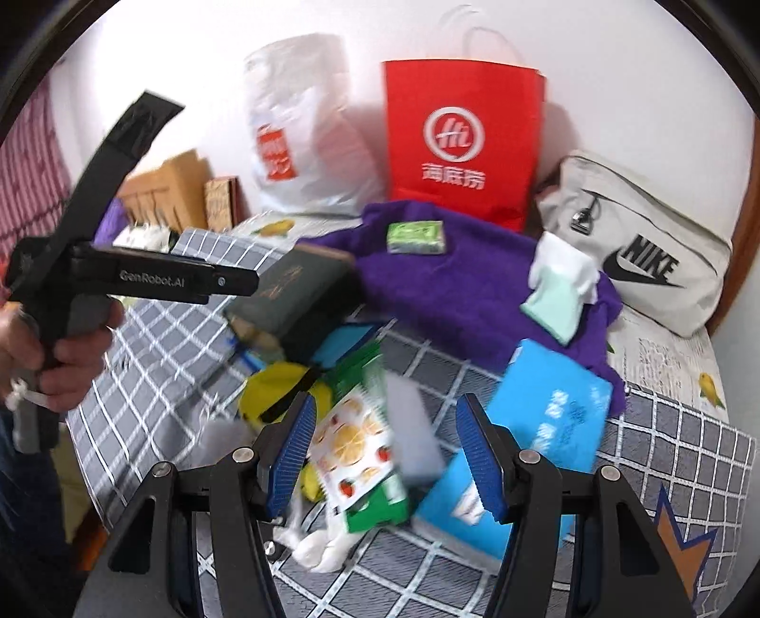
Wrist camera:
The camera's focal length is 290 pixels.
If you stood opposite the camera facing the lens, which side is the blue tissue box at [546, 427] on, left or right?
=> Left
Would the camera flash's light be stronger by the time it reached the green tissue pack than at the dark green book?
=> No
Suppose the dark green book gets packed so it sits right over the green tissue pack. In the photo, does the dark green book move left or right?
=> Right
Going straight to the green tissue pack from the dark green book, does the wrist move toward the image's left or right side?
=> Right
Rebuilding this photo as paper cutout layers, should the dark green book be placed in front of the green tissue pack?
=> Yes
